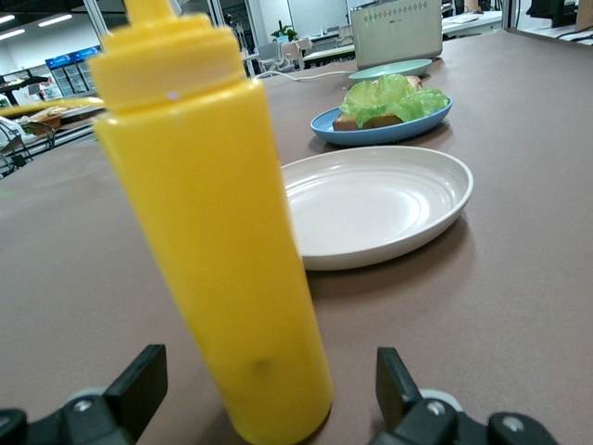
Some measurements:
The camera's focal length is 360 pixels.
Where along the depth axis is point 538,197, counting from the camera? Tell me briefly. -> 266 millimeters, roughly.
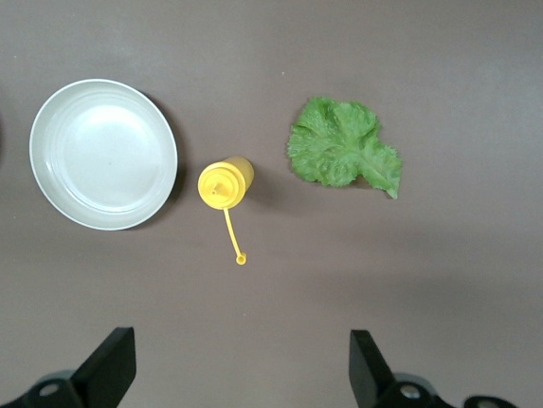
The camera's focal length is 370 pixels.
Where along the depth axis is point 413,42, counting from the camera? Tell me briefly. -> 464 millimeters, roughly.
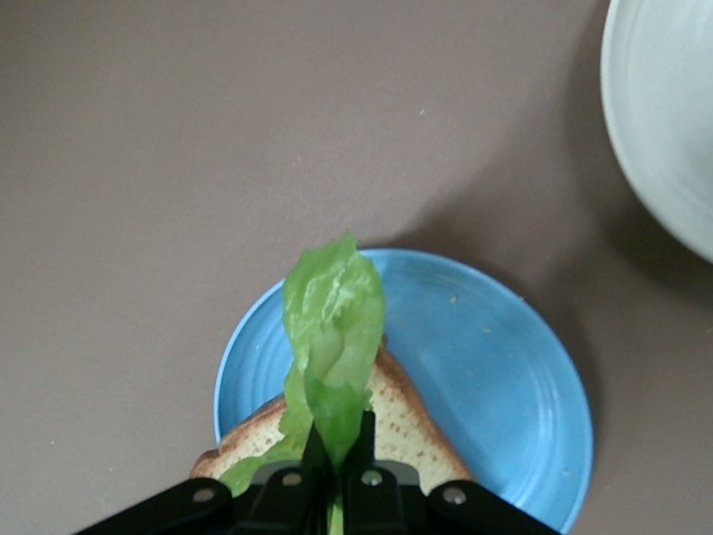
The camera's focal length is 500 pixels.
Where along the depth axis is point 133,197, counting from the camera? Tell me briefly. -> 309 millimeters, roughly.
